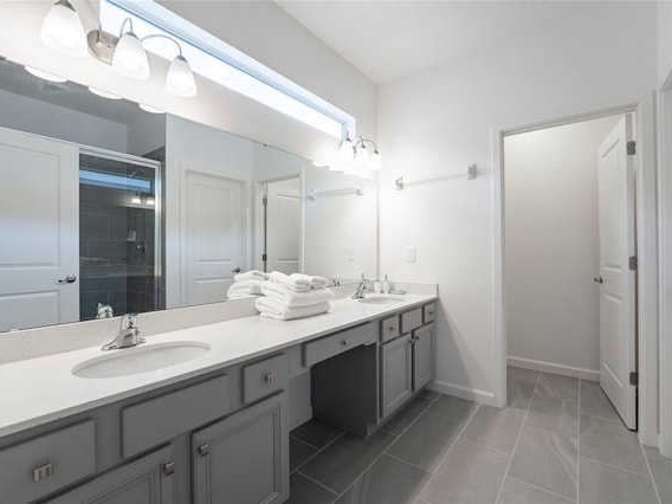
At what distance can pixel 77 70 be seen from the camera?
3.91ft

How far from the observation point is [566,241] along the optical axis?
9.03ft

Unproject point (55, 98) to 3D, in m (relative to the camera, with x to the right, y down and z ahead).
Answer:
(-1.01, -0.55, 1.15)

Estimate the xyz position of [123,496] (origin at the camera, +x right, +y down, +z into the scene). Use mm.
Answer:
(-555, 640, 834)

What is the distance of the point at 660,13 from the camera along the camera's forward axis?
1642 mm

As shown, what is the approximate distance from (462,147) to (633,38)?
107 cm

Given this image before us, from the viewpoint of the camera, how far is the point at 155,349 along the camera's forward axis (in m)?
1.22

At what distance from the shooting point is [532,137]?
2.90 metres

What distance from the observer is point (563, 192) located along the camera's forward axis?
276 centimetres

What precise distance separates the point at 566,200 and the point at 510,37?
57.7 inches

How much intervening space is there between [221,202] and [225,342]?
0.74m

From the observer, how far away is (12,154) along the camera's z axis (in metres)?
1.06

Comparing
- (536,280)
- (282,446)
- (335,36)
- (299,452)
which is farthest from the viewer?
(536,280)

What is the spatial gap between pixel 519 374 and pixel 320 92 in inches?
115

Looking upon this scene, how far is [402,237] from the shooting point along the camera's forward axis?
2663mm

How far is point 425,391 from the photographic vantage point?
2492mm

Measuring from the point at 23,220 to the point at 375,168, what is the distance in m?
2.16

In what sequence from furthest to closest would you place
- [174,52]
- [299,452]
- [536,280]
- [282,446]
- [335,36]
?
[536,280], [335,36], [299,452], [174,52], [282,446]

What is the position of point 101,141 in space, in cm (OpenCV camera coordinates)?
(-92, -43, 125)

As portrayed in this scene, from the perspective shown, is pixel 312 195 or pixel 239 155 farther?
pixel 312 195

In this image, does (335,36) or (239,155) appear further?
(335,36)

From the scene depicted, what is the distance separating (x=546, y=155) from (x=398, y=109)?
145cm

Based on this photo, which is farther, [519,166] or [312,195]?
[519,166]
